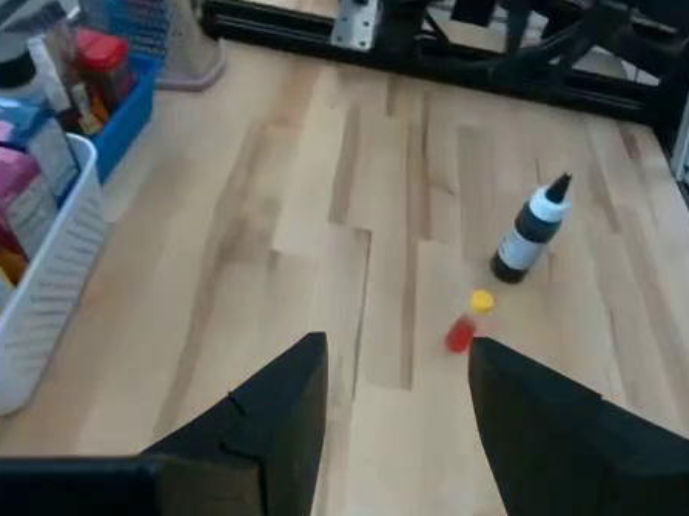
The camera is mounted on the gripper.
[INFO] the surface at column 33, row 353 camera range: 32 centimetres
[INFO] measured depth of the surface at column 268, row 134: 54 centimetres
[INFO] camera-nearest of the surface at column 128, row 390 and the surface at column 333, row 111: The surface at column 128, row 390
[INFO] the surface at column 329, row 207 range from camera: 48 centimetres
[INFO] the surface at column 501, row 204 z distance from camera: 52 centimetres
[INFO] distance camera to the surface at column 461, row 462: 35 centimetres
